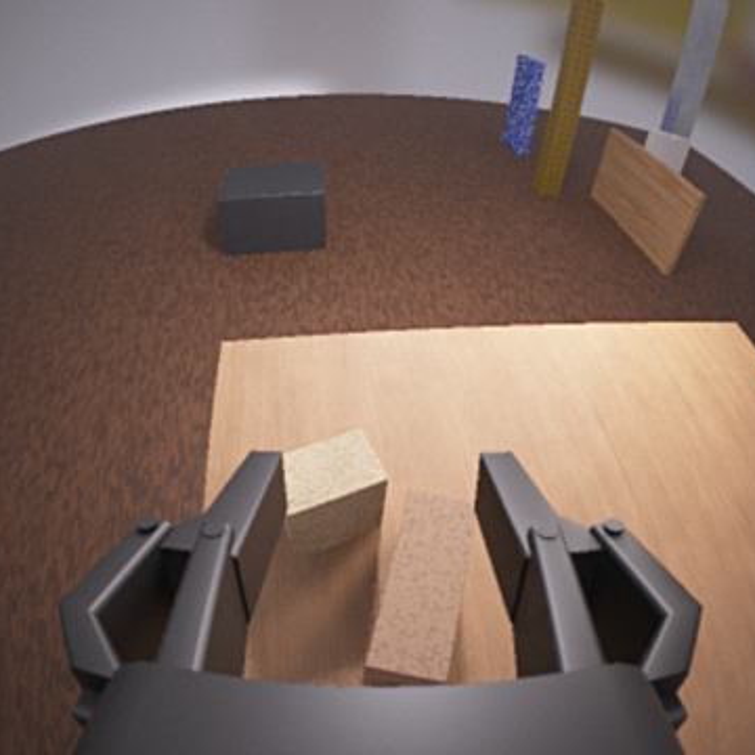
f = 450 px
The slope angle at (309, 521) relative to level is 90°.
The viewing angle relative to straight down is 42°.
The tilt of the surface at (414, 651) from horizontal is 0°.
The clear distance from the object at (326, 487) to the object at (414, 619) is 1.7 centimeters.
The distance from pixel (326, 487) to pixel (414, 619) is 12.1 centimeters.
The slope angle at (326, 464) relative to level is 0°.
